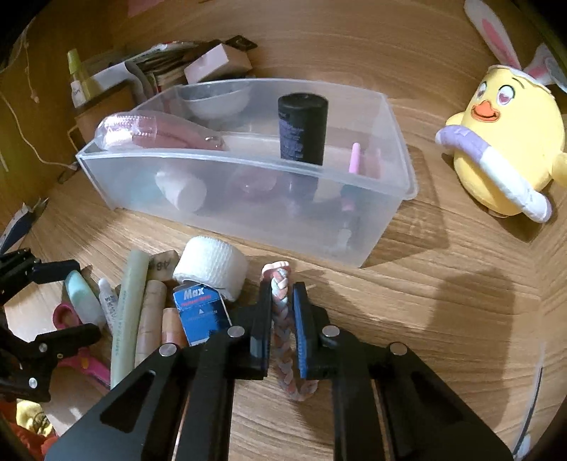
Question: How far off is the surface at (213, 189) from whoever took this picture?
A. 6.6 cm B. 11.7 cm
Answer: B

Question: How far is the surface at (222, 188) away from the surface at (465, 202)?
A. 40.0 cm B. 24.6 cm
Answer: B

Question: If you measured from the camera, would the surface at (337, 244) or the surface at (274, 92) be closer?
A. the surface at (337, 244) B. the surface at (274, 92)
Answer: A

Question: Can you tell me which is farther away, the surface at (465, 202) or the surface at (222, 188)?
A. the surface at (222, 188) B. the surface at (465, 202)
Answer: B

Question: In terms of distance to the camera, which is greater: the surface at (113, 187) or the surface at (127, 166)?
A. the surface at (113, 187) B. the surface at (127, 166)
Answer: A

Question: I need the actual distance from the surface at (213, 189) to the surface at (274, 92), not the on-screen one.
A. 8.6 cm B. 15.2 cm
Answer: B

